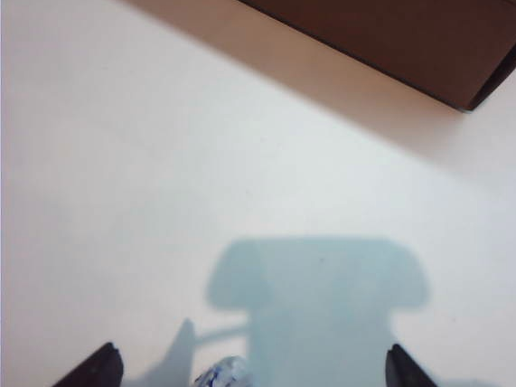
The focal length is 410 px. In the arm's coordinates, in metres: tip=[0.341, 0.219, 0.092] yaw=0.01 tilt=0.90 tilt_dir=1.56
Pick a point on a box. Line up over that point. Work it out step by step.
Box: at (450, 40)
Going straight down, the gripper lands at: (265, 355)
Error right in the picture ≈ 0.064 m
Error up in the picture ≈ 0.109 m
Picture right, in the arm's axes = (cos(yaw), sin(yaw)) = (cos(0.01), sin(0.01)) = (1.000, 0.010)
Picture up, in the arm's axes = (-sin(yaw), cos(yaw)) = (-0.010, 1.000)
Move = error right × picture right + error up × picture up = 0.064 × (1.000, 0.010) + 0.109 × (-0.010, 1.000) = (0.063, 0.110) m
Target = tip + move = (0.341, 0.219) + (0.063, 0.110) = (0.404, 0.329) m
Length of the move = √(0.063² + 0.110²) = 0.127 m
Lined up already (within 0.02 m)? 0.127 ≥ 0.02, so no
